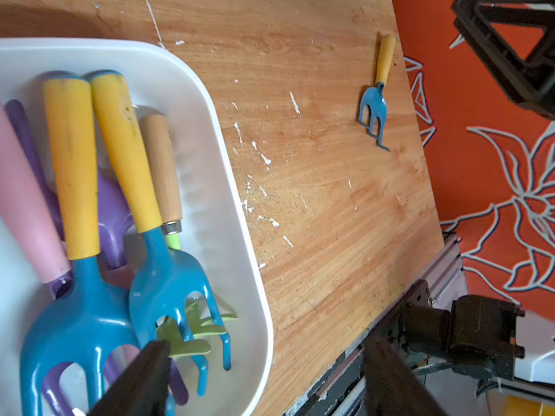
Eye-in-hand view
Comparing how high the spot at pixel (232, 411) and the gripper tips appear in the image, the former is lower.
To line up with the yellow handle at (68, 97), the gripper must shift left.
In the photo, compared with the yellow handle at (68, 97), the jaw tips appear lower.
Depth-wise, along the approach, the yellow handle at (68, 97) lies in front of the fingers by 125 mm.
